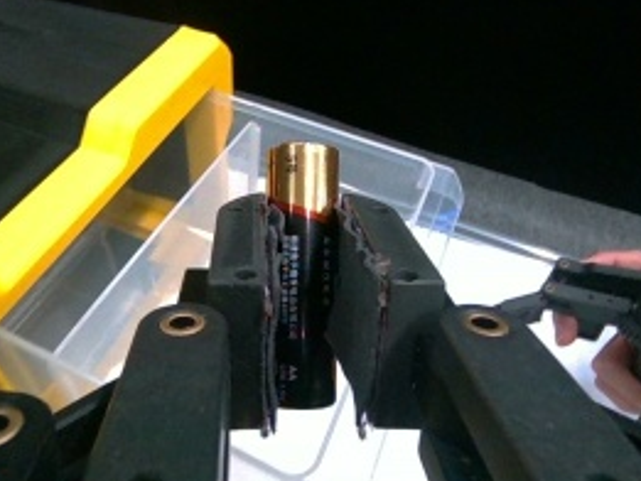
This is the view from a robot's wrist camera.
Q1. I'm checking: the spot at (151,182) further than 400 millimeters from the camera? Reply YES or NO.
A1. NO

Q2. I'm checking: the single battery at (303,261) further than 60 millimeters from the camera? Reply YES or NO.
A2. YES

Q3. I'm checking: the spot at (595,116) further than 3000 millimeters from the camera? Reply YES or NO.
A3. NO

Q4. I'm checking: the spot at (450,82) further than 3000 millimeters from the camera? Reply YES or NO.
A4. NO

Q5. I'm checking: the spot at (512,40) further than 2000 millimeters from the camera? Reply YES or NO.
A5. NO

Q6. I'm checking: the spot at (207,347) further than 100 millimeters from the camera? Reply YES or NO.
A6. NO

